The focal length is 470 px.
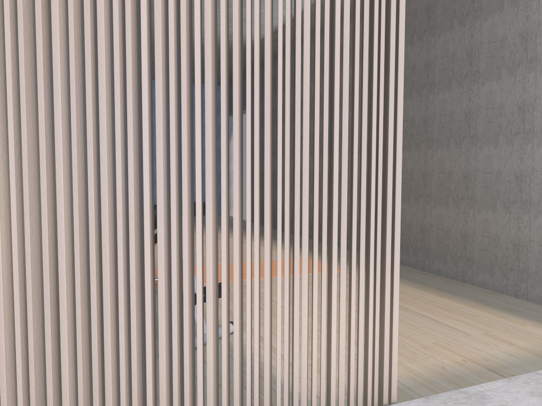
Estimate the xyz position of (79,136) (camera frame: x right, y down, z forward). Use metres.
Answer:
(-0.41, -0.14, 1.01)

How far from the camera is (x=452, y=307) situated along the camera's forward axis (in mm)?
3193

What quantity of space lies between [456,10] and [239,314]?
371 centimetres

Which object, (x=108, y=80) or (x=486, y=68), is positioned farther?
(x=486, y=68)

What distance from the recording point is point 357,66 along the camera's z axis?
4.10 feet

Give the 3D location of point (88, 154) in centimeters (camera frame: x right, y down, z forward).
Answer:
(-39, -10, 101)

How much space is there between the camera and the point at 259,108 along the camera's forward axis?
1.16 meters

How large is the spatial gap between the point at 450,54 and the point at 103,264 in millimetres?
3778

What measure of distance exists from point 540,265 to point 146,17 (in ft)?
10.5

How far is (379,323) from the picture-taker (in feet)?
4.58

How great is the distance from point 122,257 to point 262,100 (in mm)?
7110

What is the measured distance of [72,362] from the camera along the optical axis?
40.6 inches

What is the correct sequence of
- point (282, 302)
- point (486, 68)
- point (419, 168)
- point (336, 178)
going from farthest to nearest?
1. point (419, 168)
2. point (486, 68)
3. point (282, 302)
4. point (336, 178)

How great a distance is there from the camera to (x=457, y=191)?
3957mm

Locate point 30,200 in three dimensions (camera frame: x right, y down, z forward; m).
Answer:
(-0.50, -0.01, 0.97)

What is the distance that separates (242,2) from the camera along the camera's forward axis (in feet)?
3.80

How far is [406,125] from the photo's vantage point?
4528 mm

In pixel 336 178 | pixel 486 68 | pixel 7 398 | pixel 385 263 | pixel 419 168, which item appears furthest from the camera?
pixel 419 168

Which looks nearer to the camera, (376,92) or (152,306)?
(152,306)

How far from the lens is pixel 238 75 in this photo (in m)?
1.12

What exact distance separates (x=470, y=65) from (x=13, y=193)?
3.72 metres

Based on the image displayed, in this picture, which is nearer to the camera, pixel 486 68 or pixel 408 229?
pixel 486 68

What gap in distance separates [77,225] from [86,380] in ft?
1.15
